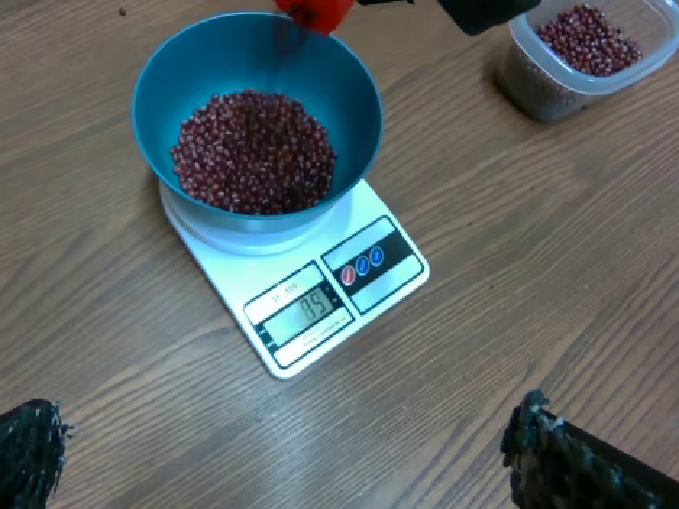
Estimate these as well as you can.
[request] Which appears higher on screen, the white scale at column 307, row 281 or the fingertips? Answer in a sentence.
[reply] In the camera image, the white scale at column 307, row 281 appears higher than the fingertips.
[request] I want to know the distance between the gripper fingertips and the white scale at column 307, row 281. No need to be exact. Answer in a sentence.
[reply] The distance separating the white scale at column 307, row 281 from the fingertips is 0.26 meters.
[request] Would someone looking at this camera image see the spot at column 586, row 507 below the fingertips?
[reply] Yes.
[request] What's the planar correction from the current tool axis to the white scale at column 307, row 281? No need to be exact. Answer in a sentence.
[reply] The sideways and vertical offset from the gripper's axis to the white scale at column 307, row 281 is 0.01 meters right and 0.10 meters down.
